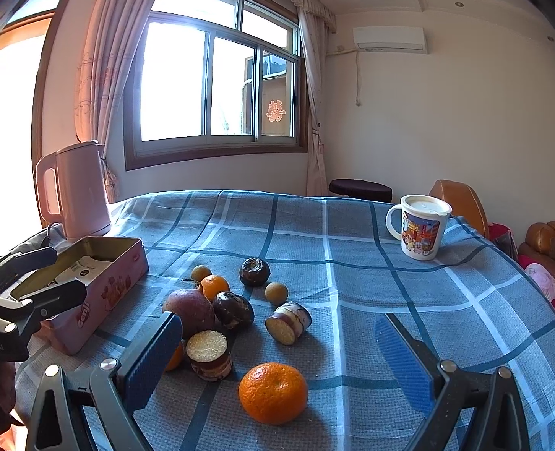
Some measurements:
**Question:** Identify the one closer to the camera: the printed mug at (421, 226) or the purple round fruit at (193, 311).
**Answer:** the purple round fruit

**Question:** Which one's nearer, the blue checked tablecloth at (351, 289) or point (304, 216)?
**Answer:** the blue checked tablecloth at (351, 289)

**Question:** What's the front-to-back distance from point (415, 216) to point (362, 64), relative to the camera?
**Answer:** 1.690 m

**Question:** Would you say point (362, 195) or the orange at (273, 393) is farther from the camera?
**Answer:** point (362, 195)

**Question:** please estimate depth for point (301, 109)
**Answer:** 2.257 m

